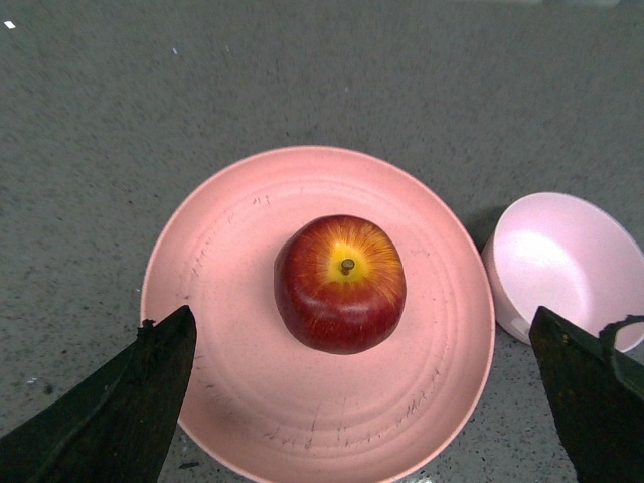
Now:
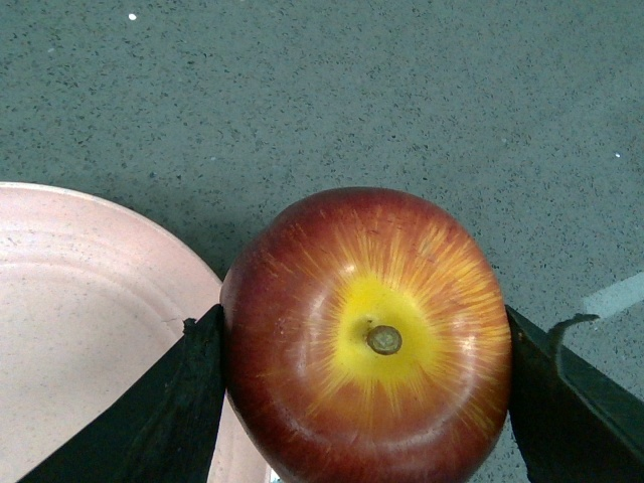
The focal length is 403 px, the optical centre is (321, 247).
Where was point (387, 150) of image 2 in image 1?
[558, 174]
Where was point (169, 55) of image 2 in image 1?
[415, 99]
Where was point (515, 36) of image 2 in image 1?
out of view
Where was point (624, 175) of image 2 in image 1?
out of view
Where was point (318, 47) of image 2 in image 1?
[509, 103]
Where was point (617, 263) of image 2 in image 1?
out of view
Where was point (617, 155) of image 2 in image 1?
out of view
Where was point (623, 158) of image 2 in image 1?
out of view
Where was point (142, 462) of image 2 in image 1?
on the gripper
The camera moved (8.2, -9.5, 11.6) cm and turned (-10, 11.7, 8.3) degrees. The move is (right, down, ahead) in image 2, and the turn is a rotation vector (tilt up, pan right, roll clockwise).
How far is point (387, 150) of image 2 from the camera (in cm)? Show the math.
Match in image 1: (558, 174)
Lens distortion: small
Corrected for the turn = (558, 174) rotated by (10, -11.7, -8.3) degrees = (450, 81)
Parallax in y = 81 - 150 = -69 px
Pixels from centre = 81 - 247 = -166 px
Depth = (focal length × move down - pixels from centre × move ahead) / parallax = (403 × (-9.5) - (-166) × 11.6) / (-69) = (-3828.5 - (-1925.6)) / (-69) = -1902.9 / (-69) = 27.6 cm
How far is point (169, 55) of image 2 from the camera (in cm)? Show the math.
Match in image 1: (415, 99)
Lens distortion: small
Corrected for the turn = (415, 99) rotated by (10, -11.7, -8.3) degrees = (307, 10)
Parallax in x = 307 - 169 = 138 px
Pixels from centre = 307 - 321 = -14 px
Depth = (focal length × move right - pixels from centre × move ahead) / parallax = (403 × 8.2 - (-14) × 11.6) / 138 = (3304.6 - (-162.4)) / 138 = 3467 / 138 = 25.1 cm
